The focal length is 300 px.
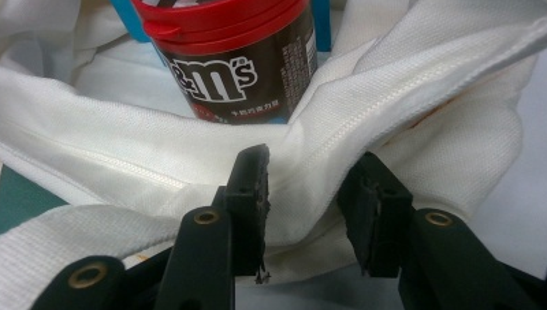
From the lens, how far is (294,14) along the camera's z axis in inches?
3.90

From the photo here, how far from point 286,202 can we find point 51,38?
0.674ft

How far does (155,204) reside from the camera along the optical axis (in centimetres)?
10.9

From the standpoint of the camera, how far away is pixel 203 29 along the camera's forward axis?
0.089 meters

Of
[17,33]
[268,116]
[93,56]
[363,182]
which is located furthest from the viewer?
[93,56]

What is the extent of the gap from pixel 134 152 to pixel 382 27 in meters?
0.115

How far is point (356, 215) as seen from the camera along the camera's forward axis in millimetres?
79

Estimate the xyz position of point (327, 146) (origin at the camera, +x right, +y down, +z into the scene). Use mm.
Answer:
(15, -2, 83)

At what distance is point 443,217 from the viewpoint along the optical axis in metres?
0.064

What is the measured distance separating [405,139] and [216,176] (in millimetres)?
66

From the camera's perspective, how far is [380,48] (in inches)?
3.71

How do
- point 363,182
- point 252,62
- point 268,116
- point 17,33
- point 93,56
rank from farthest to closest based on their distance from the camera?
point 93,56
point 17,33
point 268,116
point 252,62
point 363,182

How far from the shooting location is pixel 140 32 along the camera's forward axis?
0.733 ft

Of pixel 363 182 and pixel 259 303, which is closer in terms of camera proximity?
pixel 363 182

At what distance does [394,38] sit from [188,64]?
6.8 centimetres

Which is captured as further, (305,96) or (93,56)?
(93,56)

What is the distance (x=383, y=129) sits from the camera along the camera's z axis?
0.073m

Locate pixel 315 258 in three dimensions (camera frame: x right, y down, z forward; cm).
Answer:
(1.5, 3.7, 10.5)

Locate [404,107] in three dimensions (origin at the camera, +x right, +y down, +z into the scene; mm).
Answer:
(31, -11, 71)

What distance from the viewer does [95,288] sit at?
4.5 cm

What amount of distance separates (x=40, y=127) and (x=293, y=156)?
0.121 metres

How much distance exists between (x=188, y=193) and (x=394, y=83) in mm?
77

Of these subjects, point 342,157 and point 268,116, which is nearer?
point 342,157
